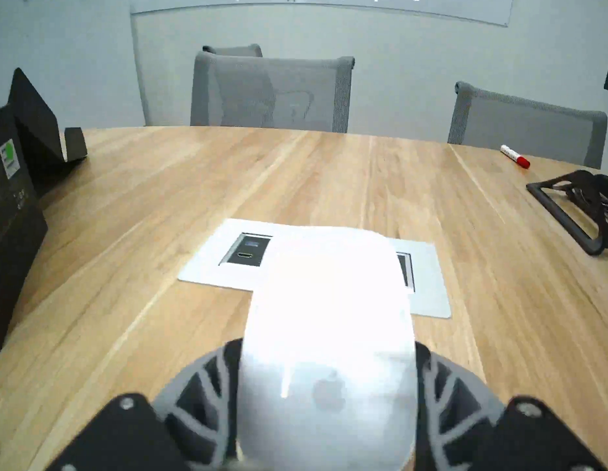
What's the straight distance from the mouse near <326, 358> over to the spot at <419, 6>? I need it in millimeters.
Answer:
Approximately 2522 millimeters.
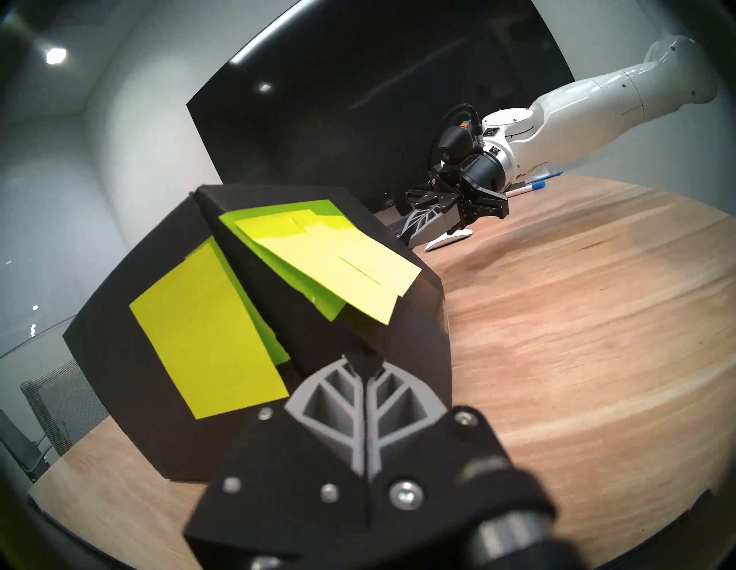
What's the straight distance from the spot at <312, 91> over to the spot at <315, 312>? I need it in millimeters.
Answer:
Approximately 1352 millimeters.
